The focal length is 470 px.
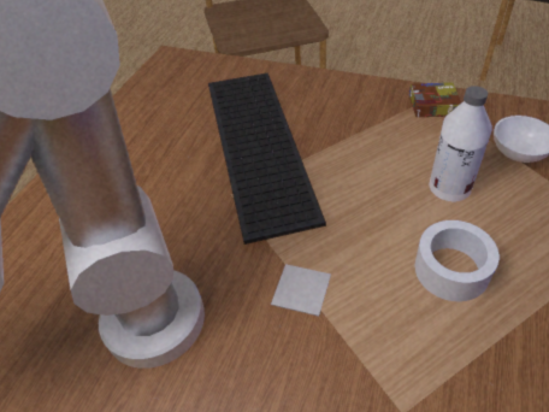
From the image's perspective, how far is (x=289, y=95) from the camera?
38.60 inches

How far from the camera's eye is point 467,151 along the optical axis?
673mm

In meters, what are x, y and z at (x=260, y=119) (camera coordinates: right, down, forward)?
(-0.026, -0.164, 0.908)

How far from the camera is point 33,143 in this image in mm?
382

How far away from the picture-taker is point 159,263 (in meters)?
0.49

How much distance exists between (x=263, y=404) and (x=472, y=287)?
0.30 metres

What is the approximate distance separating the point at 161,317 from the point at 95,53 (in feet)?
1.18

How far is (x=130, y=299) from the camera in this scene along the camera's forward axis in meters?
0.51

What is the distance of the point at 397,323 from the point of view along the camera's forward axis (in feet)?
2.04

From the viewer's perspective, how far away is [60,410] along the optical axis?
58.8cm

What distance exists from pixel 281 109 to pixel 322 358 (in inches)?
19.92

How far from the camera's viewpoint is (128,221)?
1.536 feet

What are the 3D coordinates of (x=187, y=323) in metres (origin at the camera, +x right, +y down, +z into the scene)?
(-0.110, 0.149, 0.611)

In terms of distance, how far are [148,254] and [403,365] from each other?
0.34 metres

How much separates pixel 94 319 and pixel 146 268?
230mm

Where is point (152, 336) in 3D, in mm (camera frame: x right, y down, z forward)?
(-151, 162, 603)

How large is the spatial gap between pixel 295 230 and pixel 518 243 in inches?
13.18

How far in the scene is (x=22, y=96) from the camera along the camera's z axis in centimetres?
32.6
